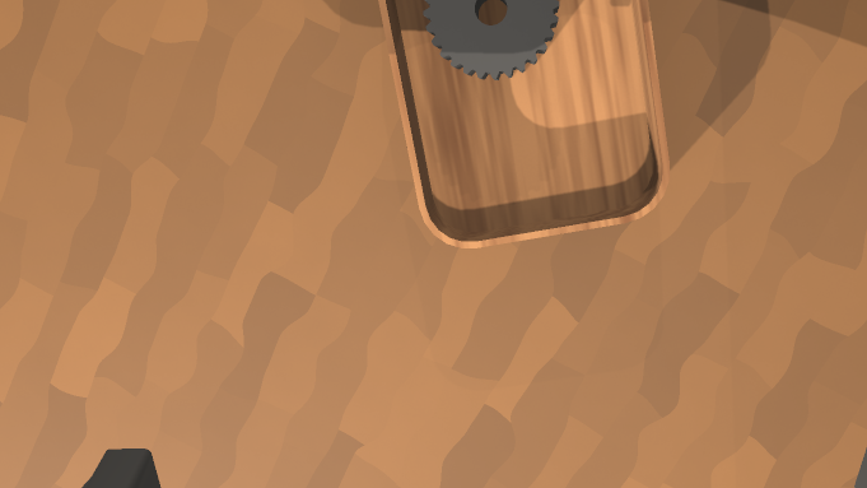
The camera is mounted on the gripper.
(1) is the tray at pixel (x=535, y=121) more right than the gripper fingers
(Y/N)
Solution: Y.
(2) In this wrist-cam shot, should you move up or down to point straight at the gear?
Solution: Up.
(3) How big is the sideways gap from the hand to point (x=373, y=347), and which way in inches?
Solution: 1.8 in left.
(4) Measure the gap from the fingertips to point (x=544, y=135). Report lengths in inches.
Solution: About 8.8 in.
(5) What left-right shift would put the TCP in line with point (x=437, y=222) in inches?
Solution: 0.7 in left.
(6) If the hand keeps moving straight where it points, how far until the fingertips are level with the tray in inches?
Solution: About 8.8 in.
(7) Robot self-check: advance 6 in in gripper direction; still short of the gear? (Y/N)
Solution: Y.
